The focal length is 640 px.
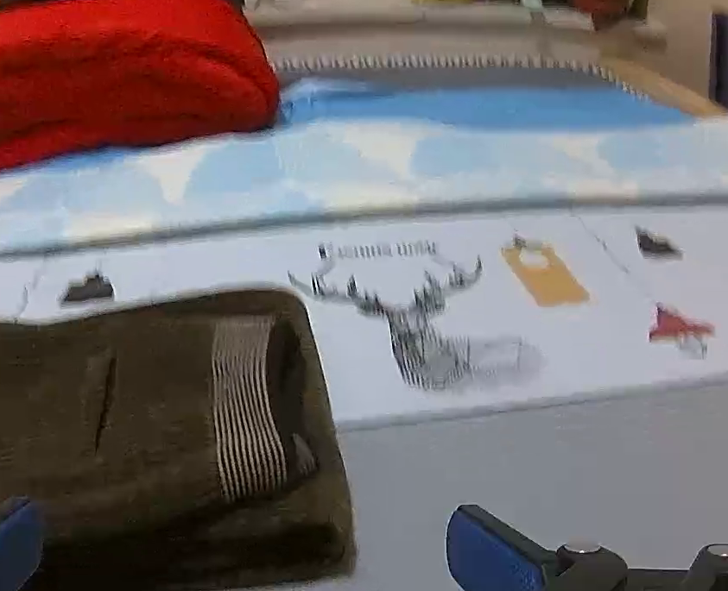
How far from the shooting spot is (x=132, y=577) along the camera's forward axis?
1.066ft

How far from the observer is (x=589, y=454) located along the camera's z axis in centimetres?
43.6

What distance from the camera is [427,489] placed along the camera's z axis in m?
0.408

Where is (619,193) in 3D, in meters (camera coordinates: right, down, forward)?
(0.355, -0.145, 0.841)

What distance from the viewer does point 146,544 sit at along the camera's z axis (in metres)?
0.326

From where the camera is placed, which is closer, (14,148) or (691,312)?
(691,312)

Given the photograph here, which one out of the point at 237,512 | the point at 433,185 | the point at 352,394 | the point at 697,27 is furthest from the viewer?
the point at 697,27

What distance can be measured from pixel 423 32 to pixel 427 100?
1.420 ft

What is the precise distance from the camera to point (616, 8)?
150.6cm

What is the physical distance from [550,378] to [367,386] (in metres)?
0.151

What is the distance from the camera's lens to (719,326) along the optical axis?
58.6 cm

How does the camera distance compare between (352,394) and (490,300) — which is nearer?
(352,394)

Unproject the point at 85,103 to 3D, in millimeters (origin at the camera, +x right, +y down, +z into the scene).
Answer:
(-410, -303, 890)

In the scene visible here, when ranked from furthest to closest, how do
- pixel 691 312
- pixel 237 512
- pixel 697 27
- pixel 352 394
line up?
pixel 697 27 > pixel 691 312 > pixel 352 394 > pixel 237 512

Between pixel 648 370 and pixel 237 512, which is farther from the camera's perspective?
pixel 648 370

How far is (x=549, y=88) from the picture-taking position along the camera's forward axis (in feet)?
4.344

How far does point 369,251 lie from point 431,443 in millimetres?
285

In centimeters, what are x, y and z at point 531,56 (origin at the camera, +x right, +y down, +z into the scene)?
(44.9, -62.0, 156.8)

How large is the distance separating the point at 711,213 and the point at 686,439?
1.639ft

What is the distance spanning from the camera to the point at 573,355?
53.8 cm

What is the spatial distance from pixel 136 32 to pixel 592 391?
76.4 centimetres

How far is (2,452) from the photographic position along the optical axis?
352mm

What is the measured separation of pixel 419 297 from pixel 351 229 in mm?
162
